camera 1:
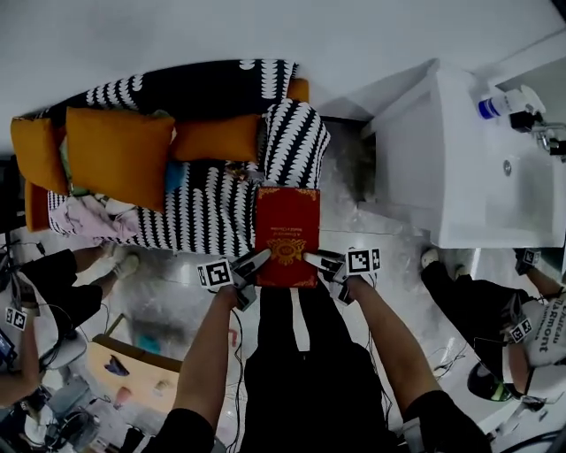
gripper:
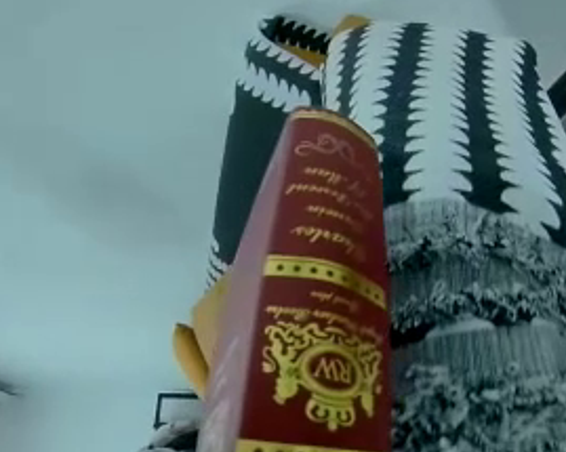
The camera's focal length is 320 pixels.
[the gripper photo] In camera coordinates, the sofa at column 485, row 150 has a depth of 212 millimeters.
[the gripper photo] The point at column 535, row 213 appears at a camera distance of 177 millimeters.
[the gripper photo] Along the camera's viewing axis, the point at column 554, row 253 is 163 millimeters out.
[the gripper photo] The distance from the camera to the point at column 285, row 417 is 56 millimeters.
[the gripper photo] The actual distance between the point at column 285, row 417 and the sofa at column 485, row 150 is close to 233 millimeters.
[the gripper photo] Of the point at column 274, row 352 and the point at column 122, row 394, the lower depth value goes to the point at column 274, row 352.
